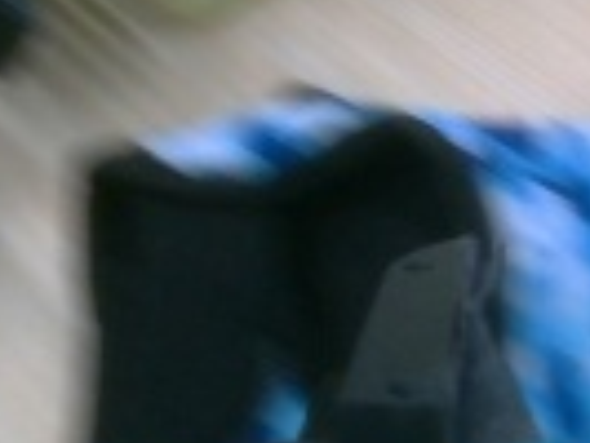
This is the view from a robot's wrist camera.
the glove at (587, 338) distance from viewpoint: 5.7 in
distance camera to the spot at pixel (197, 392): 5.9 in
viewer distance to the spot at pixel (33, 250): 8.4 in
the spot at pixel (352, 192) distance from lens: 6.2 in
